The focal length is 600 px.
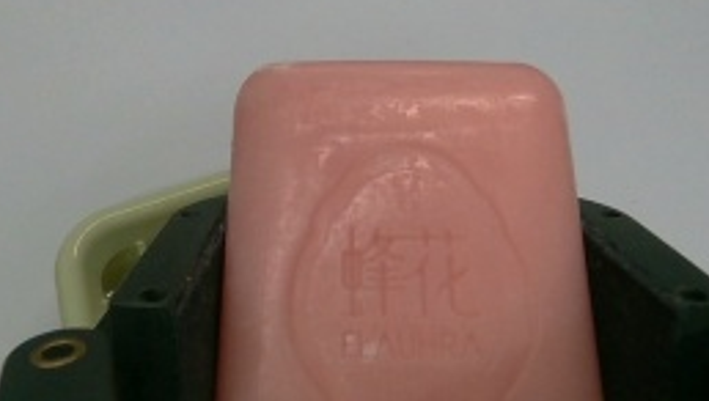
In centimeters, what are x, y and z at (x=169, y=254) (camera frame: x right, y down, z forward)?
(-2.5, 0.7, 7.9)

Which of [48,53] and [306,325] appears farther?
[48,53]

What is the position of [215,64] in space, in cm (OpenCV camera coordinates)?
(-6.1, -6.0, 26.2)

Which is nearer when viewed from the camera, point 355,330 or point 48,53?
point 355,330

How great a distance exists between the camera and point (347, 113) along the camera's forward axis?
0.085m

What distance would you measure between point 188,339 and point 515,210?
4.6 cm

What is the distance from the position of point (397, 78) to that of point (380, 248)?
0.026 meters

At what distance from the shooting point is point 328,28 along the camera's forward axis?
0.276 m

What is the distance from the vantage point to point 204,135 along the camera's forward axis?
0.791 ft

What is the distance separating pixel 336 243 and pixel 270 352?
1.7cm

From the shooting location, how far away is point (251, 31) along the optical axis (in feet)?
0.895

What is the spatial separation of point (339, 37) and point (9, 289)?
17.1cm

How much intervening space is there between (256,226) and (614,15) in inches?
10.47

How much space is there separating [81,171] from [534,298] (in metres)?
0.200

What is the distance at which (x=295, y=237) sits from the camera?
8.0cm

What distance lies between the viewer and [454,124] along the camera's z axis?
85 mm

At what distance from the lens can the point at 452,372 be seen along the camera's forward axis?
0.248 feet

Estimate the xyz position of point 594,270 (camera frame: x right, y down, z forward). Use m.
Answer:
(0.034, 0.010, 0.085)

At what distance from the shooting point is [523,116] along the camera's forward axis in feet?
0.283

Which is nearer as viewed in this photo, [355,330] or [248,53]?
[355,330]

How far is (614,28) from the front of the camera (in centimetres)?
28.4
